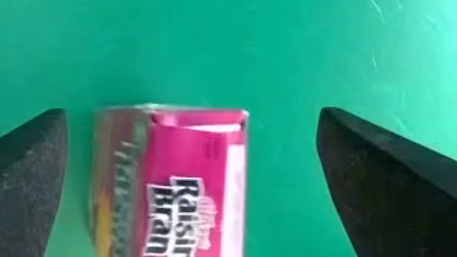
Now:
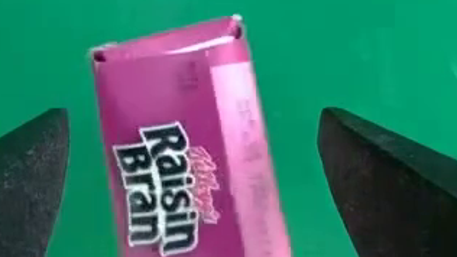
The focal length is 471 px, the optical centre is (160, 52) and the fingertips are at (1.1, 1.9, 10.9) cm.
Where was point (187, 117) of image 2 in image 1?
[206, 176]
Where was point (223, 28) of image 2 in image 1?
[235, 117]
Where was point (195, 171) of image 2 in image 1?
[202, 212]
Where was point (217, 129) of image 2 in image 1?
[222, 188]
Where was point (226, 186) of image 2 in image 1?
[219, 226]
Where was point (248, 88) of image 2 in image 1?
[242, 164]
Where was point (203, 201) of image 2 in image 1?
[202, 233]
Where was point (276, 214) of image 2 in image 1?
[240, 250]
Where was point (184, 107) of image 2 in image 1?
[205, 169]
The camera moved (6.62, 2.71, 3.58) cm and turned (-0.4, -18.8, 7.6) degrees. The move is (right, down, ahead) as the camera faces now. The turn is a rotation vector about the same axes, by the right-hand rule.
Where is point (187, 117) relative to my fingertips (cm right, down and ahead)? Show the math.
Same point in image 1: (206, 176)
Lens distortion: small
With the camera's turn undone = (206, 176) rotated by (0.4, 18.8, -7.6) degrees = (391, 166)
Parallax in x = 391 − 187 = 204 px
Pixels from centre = 391 − 160 = 231 px
Depth = (focal length × move right − pixels from centre × move ahead) / parallax = (471 × 6.62 − 231 × 3.58) / 204 = (3118.02 − 826.98) / 204 = 2291.04 / 204 = 11.2 cm
Right of the camera = (x − centre x) × depth / focal length = (187 − 160) × 11.2 / 471 = 0.6 cm
Down from the camera = (y − centre y) × depth / focal length = (117 − 52) × 11.2 / 471 = 1.5 cm
Offset = (right, down, depth) − fingertips = (0.6, 1.5, 11.2) − (1.1, 1.9, 10.9) = (-0.5, -0.4, 0.3) cm
If I closed now, would that point be between the fingertips? yes
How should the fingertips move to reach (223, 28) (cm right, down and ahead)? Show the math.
Same point in image 1: (235, 117)
Lens distortion: small
With the camera's turn undone = (235, 117) rotated by (0.4, 18.8, -7.6) degrees = (417, 98)
Parallax in x = 417 − 223 = 194 px
Pixels from centre = 417 − 160 = 257 px
Depth = (focal length × move right − pixels from centre × move ahead) / parallax = (471 × 6.62 − 257 × 3.58) / 194 = (3118.02 − 920.06) / 194 = 2197.96 / 194 = 11.3 cm
Right of the camera = (x − centre x) × depth / focal length = (223 − 160) × 11.3 / 471 = 1.5 cm
Down from the camera = (y − centre y) × depth / focal length = (28 − 52) × 11.3 / 471 = -0.6 cm
Offset = (right, down, depth) − fingertips = (1.5, -0.6, 11.3) − (1.1, 1.9, 10.9) = (0.4, -2.5, 0.4) cm
If I closed now, would that point be between the fingertips? no
